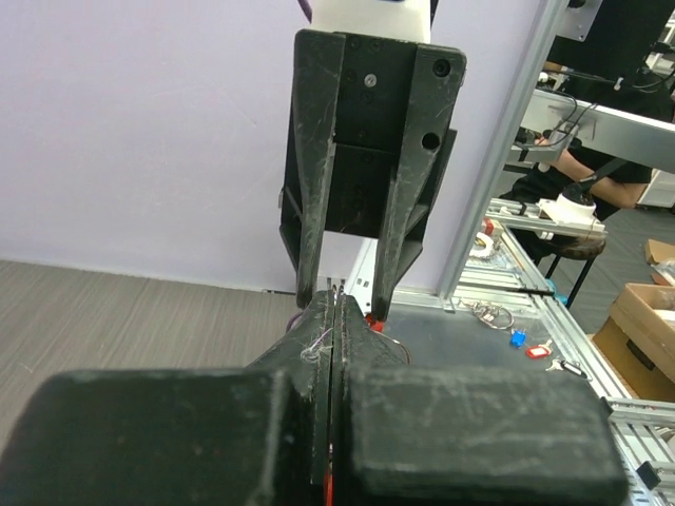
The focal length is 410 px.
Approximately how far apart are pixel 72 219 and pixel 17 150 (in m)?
0.143

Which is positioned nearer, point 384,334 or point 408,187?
point 408,187

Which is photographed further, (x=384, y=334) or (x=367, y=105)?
(x=384, y=334)

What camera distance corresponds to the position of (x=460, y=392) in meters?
0.033

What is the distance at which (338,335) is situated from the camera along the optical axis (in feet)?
0.337

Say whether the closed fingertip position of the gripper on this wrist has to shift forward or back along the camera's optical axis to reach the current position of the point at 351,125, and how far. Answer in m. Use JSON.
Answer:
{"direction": "forward", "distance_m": 0.049}

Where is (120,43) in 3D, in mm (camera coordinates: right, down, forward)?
(-330, -321, 622)

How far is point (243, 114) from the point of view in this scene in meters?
0.682

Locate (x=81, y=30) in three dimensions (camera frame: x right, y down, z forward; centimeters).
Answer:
(-38.2, -33.6, 61.0)

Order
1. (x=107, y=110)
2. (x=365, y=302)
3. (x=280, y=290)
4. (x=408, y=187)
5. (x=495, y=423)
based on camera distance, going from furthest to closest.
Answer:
(x=280, y=290) > (x=107, y=110) > (x=365, y=302) > (x=408, y=187) > (x=495, y=423)

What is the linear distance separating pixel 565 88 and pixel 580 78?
0.244 feet

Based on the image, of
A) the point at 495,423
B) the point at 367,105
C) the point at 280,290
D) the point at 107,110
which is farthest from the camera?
the point at 280,290

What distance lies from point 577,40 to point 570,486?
0.912 m

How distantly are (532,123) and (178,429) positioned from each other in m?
1.050

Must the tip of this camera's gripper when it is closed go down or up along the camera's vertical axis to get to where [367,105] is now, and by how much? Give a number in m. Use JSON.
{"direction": "up", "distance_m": 0.087}

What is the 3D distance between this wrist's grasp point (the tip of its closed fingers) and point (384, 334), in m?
0.634

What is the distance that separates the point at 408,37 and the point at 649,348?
1078 mm

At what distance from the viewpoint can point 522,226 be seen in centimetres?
124.5

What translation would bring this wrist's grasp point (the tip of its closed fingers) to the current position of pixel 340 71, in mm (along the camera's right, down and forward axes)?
(3, -97, 29)

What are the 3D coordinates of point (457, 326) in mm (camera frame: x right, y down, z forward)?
(238, 143, 820)

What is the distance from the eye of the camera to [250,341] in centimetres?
69.7

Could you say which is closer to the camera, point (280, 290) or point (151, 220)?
point (151, 220)

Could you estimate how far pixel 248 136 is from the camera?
0.702 meters

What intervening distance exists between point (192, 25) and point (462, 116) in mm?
453

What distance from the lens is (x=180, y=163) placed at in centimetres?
72.4

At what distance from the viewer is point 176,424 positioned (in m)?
0.032

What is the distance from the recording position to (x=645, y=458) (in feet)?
2.045
